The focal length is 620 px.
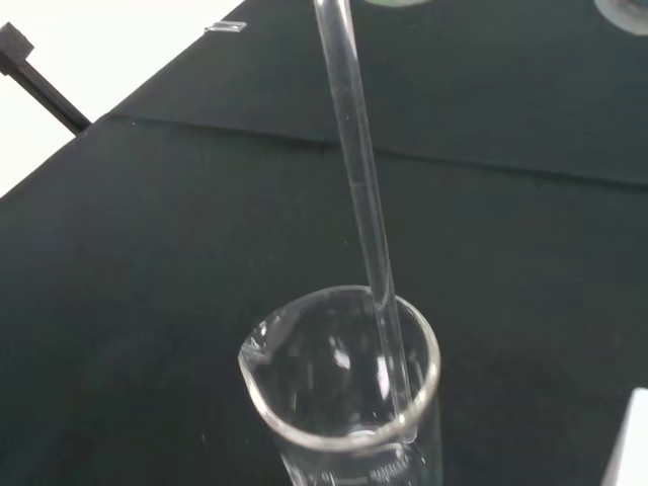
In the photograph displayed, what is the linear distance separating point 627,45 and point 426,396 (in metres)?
0.437

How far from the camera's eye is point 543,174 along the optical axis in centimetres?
41.1

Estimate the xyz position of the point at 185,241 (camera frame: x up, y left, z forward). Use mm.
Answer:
(2, 96, 422)

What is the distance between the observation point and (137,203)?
464 mm

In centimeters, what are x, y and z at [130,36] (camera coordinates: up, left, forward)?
(21.8, 20.6, 65.5)

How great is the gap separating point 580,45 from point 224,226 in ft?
1.112

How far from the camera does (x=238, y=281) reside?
1.261ft

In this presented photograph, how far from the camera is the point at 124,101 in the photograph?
587 mm

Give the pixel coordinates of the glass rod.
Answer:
[362,218]

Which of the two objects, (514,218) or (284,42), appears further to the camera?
(284,42)

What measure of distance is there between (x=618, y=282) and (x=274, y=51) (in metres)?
0.406

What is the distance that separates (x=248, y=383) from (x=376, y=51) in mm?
437

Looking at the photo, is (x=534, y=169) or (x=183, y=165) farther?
(x=183, y=165)

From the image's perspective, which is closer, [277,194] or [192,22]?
[277,194]

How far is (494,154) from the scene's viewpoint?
43.6cm

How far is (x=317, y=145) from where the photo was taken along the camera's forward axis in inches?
18.92

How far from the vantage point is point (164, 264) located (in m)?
0.407

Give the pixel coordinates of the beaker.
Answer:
(344, 399)

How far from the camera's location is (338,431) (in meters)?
0.266
